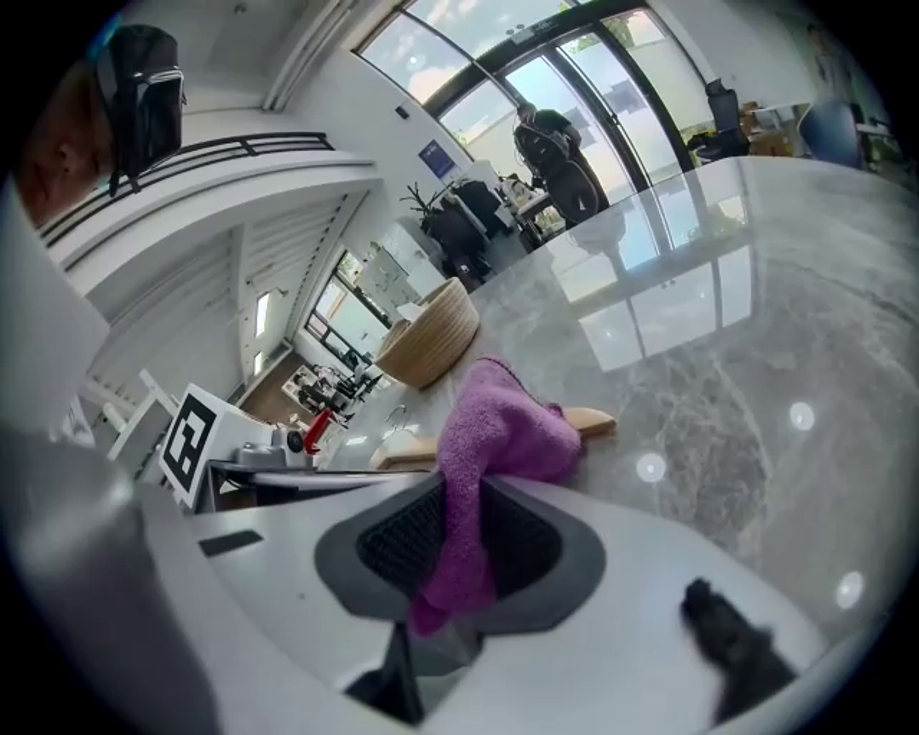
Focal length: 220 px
The woven basket near (420, 350) width? Answer in a sentence.
It measures about 8.7 centimeters.
Please estimate the real-world length of the woven basket near (420, 350), taking its longest visible dimension. Tell me briefly.
Roughly 18.3 centimeters.
Depth check: which is nearer the camera, the purple cloth near (496, 432) or the woven basket near (420, 350)? Tell me briefly.
the purple cloth
